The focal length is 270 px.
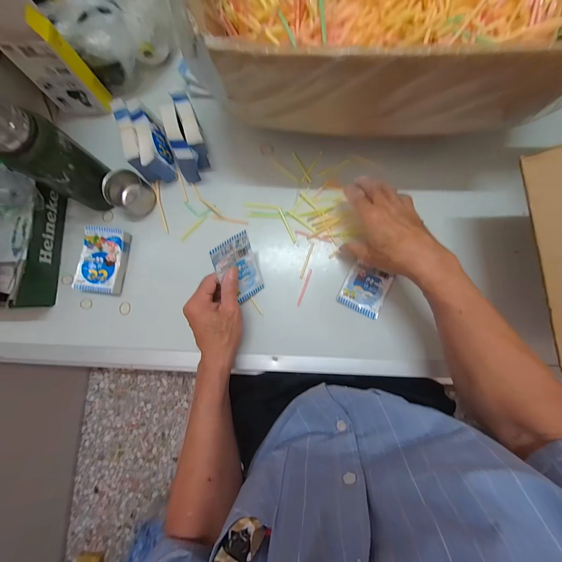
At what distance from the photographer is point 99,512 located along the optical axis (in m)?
1.066

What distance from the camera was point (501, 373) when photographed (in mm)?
281

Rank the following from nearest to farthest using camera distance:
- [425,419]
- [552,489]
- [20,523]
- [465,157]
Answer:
[552,489], [425,419], [465,157], [20,523]

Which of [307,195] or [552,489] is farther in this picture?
[307,195]

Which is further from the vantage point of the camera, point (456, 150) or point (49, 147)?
point (456, 150)

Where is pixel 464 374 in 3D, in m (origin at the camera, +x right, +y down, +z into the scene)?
(0.209, 0.106, 0.309)

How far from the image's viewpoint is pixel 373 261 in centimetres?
34.1

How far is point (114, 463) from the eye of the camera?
1.071m

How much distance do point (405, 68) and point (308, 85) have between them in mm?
96

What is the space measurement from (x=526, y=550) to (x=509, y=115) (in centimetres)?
40.6

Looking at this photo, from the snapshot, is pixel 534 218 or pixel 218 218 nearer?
pixel 534 218

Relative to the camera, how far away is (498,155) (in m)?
0.416

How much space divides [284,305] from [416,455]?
25.9cm

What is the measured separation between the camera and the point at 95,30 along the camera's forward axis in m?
0.412

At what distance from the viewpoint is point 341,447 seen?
289 mm

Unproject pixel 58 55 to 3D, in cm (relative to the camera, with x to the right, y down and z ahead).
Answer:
(-31.8, -32.3, 38.7)

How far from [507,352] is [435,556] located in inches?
8.24

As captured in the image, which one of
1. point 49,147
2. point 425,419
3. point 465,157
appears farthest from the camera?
point 465,157

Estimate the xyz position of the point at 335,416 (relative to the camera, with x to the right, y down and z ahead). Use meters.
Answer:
(0.067, 0.166, 0.330)

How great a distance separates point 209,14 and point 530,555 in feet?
1.539

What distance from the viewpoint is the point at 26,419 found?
48.6cm

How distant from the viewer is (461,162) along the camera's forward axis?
1.469 ft

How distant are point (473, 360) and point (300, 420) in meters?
0.213
